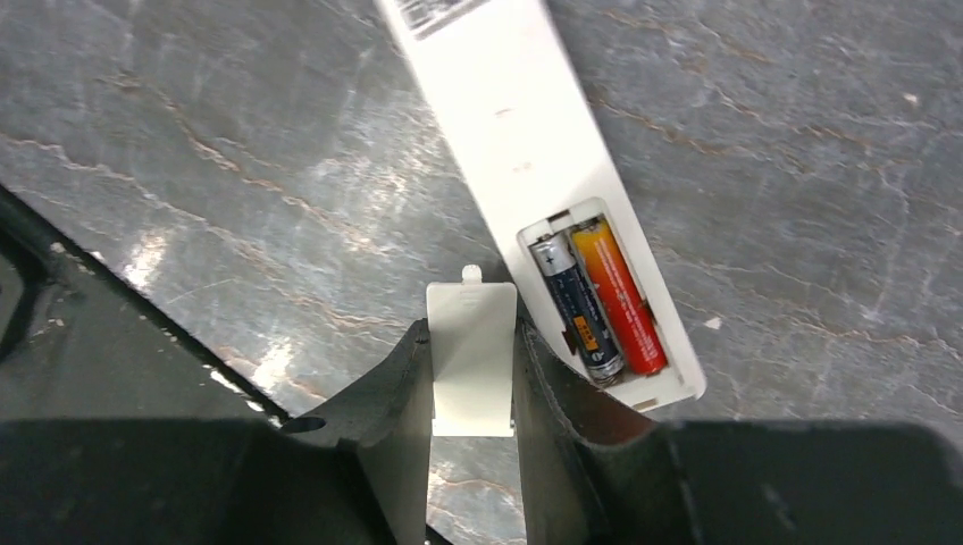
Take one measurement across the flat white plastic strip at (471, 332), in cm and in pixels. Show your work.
Real size ≈ 5.2 cm
Opposite edges: (471, 266), (471, 436)
Size in pixels = 436 − 266 = 170 px
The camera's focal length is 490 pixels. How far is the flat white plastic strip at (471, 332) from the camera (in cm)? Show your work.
Depth = focal length × real size ÷ size in pixels = 490 × 5.2 ÷ 170 = 15.0 cm
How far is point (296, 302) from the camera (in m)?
0.169
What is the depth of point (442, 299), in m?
0.132
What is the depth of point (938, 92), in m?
0.120
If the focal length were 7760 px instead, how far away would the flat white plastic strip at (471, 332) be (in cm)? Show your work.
Depth = focal length × real size ÷ size in pixels = 7760 × 5.2 ÷ 170 = 237.4 cm
